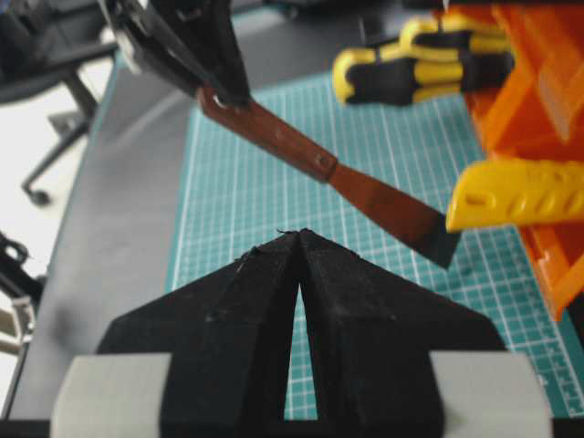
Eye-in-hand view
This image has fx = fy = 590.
depth reading for point (x=189, y=248) = 51 cm
distance camera to point (x=516, y=43) = 19 cm
closest to lens, point (x=540, y=314) or point (x=176, y=123) = point (x=540, y=314)
distance from camera to point (x=135, y=380) = 7 cm
lens-to-point (x=245, y=180) distance = 54 cm
distance from camera to point (x=166, y=218) = 54 cm
